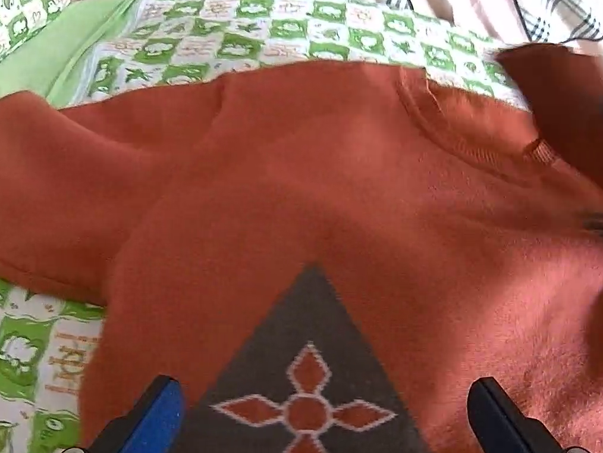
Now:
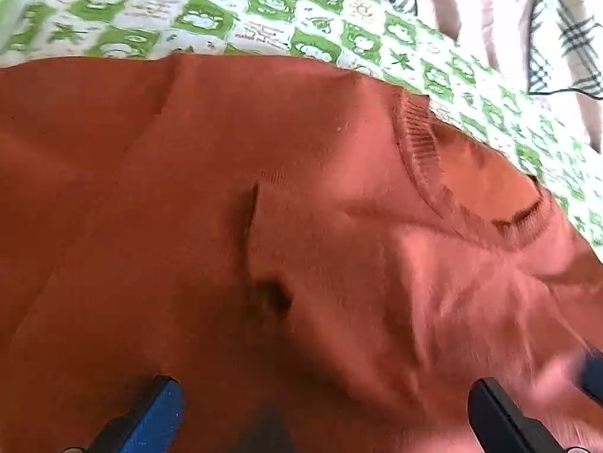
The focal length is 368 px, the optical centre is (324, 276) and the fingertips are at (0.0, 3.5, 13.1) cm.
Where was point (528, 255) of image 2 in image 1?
[547, 177]
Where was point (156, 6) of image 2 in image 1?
[200, 46]
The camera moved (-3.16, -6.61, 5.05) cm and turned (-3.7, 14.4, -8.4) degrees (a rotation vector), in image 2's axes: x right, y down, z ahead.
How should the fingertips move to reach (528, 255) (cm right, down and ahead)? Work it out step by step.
Same point in image 1: (547, 177)
Lens distortion: too large to triangulate
Depth ≈ 28.5 cm
Right of the camera ≈ 17.8 cm
Down from the camera ≈ -1.8 cm
From the fingertips = (right, down, depth) - fingertips = (17.8, -1.8, 28.5) - (0.0, 3.5, 13.1) = (17.8, -5.3, 15.4) cm
Would closing now pinch that exact spot? no
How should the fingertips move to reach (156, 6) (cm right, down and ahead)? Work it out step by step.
Same point in image 1: (200, 46)
Lens distortion: too large to triangulate
Depth ≈ 19.0 cm
Right of the camera ≈ -12.1 cm
Down from the camera ≈ -19.4 cm
From the fingertips = (right, down, depth) - fingertips = (-12.1, -19.4, 19.0) - (0.0, 3.5, 13.1) = (-12.1, -22.9, 5.9) cm
Would closing now pinch that exact spot? no
